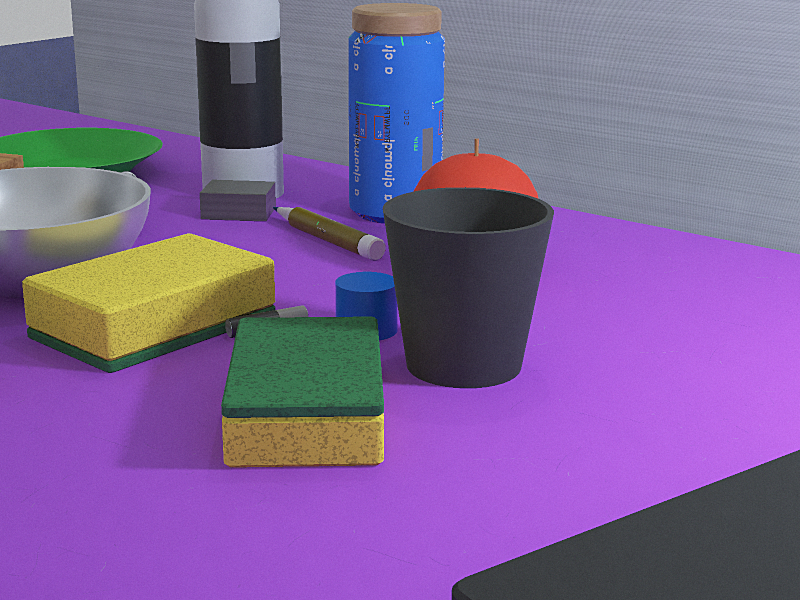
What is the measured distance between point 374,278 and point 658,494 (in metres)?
0.221

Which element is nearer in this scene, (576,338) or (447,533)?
(447,533)

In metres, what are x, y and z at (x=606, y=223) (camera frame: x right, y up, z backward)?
(0.142, 0.053, -0.873)

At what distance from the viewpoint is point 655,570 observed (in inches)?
17.07

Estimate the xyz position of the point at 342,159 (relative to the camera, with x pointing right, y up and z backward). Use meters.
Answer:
(-0.061, 0.149, -1.341)

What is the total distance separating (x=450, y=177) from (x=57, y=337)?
239 millimetres

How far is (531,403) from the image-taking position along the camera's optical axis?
59.1cm

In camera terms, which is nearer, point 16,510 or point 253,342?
point 16,510

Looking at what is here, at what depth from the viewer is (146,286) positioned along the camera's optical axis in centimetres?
64.2

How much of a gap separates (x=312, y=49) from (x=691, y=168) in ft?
1.436

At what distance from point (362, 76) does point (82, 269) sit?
0.845ft

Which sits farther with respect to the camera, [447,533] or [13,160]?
[13,160]

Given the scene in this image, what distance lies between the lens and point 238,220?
872mm

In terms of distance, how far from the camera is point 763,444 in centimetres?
55.3

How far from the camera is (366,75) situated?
0.834 metres

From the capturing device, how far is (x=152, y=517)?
489mm

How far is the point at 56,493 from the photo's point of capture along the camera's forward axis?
1.660 ft
